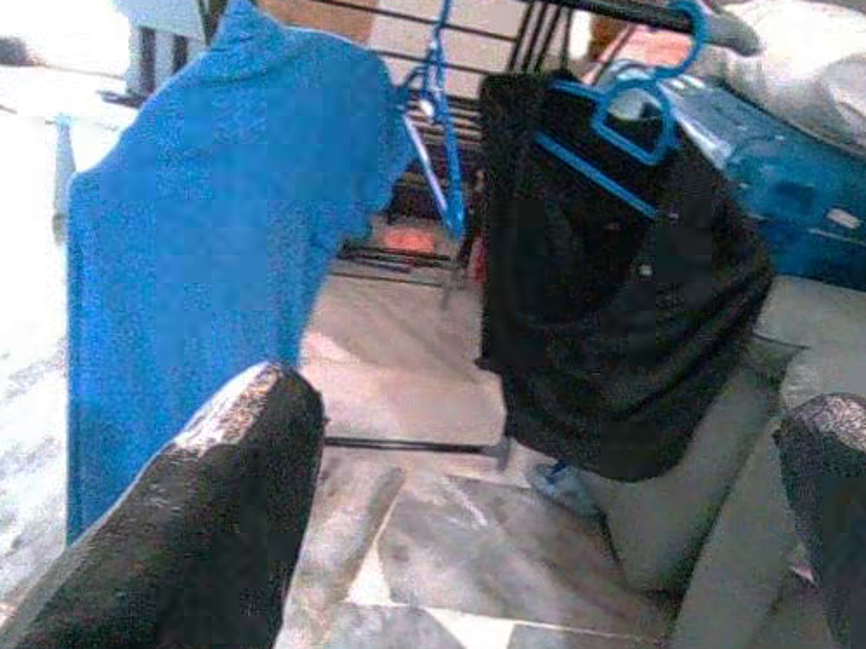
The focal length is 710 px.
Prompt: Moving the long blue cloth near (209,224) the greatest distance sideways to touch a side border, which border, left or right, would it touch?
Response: right

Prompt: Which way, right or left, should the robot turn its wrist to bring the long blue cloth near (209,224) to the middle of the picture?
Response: left

